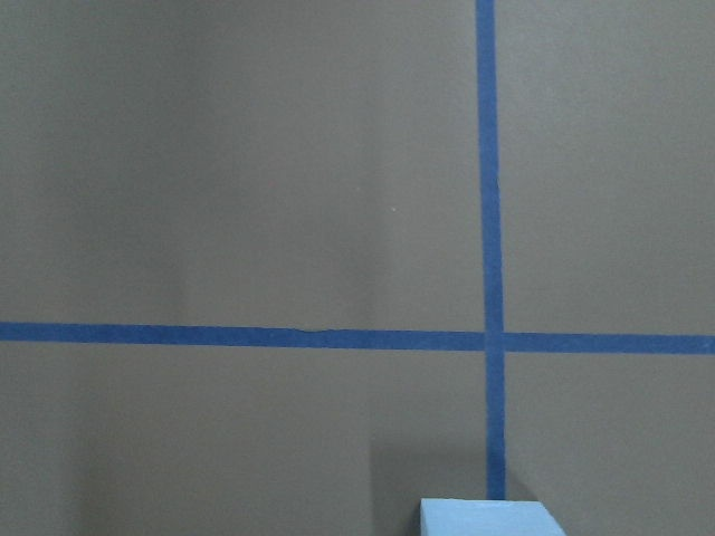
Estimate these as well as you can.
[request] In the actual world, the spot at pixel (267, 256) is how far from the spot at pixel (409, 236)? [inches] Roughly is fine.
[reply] 3
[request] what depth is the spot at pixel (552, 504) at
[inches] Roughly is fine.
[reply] 10
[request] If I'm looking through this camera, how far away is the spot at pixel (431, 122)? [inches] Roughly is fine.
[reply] 11
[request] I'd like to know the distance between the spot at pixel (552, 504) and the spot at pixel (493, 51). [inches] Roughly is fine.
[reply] 9
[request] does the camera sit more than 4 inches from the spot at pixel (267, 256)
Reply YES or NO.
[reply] YES
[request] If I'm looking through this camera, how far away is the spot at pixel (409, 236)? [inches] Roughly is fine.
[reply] 11
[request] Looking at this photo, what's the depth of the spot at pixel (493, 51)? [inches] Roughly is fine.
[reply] 11
